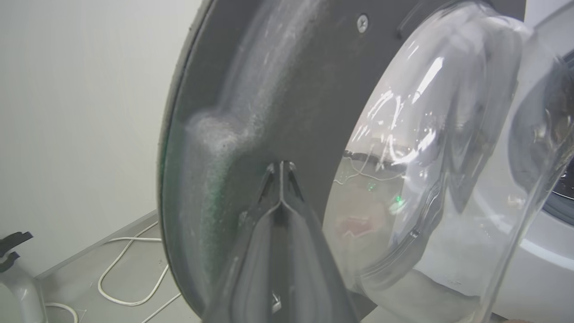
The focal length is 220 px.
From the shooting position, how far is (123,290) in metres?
0.692

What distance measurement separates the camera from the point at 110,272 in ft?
2.452

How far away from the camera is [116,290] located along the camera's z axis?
689 mm

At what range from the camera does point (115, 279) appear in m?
0.726

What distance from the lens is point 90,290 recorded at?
2.237ft

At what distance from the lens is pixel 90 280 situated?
2.354 feet

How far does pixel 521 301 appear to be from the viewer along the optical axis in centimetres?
44.3
